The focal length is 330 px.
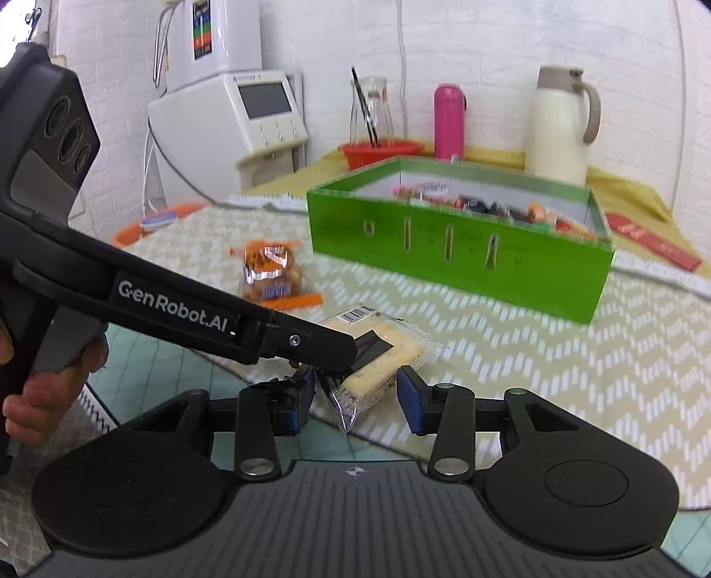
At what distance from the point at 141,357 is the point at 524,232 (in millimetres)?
302

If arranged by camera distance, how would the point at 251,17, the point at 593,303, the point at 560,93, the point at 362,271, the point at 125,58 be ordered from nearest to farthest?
the point at 593,303 → the point at 362,271 → the point at 560,93 → the point at 251,17 → the point at 125,58

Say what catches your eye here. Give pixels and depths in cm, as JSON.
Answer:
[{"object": "white appliance", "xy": [231, 129], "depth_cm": 65.9}]

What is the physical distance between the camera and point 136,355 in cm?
21.8

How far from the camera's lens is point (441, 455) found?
61 millimetres

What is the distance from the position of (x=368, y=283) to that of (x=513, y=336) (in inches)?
5.16

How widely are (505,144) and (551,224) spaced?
479 mm

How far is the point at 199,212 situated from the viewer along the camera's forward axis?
52.8cm

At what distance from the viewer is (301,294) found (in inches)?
10.62

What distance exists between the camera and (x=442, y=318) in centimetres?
24.3

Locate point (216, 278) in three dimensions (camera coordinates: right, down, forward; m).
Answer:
(-0.142, -0.012, 0.316)

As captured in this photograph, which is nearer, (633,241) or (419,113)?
(633,241)

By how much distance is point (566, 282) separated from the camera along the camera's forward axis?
21.0 cm

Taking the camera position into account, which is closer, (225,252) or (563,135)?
(225,252)

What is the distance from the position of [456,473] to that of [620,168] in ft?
2.50

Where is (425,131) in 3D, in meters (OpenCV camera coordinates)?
(0.158, -0.365, 0.696)

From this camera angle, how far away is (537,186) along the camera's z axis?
361 millimetres

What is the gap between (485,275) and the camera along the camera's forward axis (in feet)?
0.81
